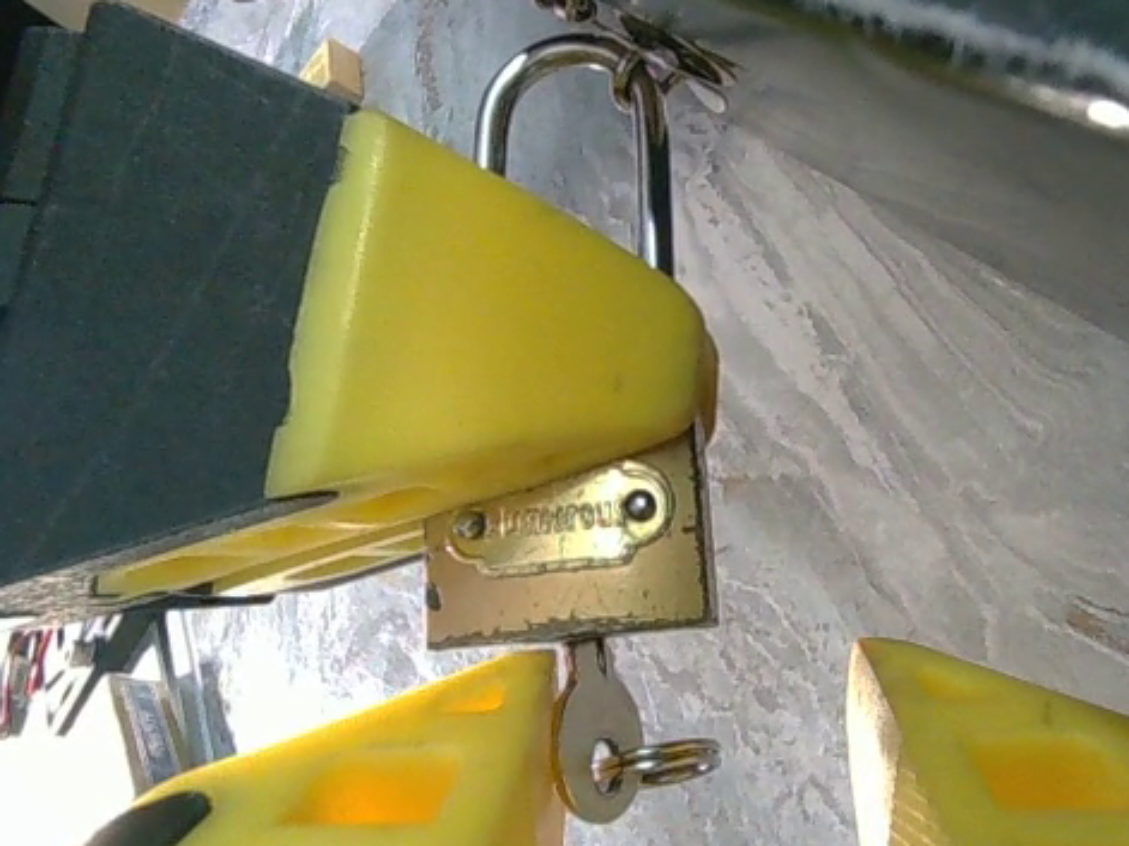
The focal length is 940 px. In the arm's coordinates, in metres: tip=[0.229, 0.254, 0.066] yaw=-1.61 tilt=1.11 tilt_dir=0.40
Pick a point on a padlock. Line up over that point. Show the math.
Padlock: at (595, 552)
Where the gripper would land: (963, 729)
Offset right in the picture ≈ -0.004 m
Offset up in the picture ≈ 0.012 m
Picture right, in the arm's axes = (cos(yaw), sin(yaw)) = (cos(-1.61), sin(-1.61)) = (-0.039, -0.999)
Picture up, in the arm's axes = (-sin(yaw), cos(yaw)) = (0.999, -0.039)
Move = offset right * picture right + offset up * picture up = -0.004 * (-0.039, -0.999) + 0.012 * (0.999, -0.039) = (0.012, 0.004) m
Target = tip + move = (0.229, 0.254) + (0.012, 0.004) = (0.241, 0.258) m
Length of the move = sqrt(0.012^2 + 0.004^2) = 0.013 m
Lined up to begin with (within 0.02 m)? 0.013 < 0.02, so yes
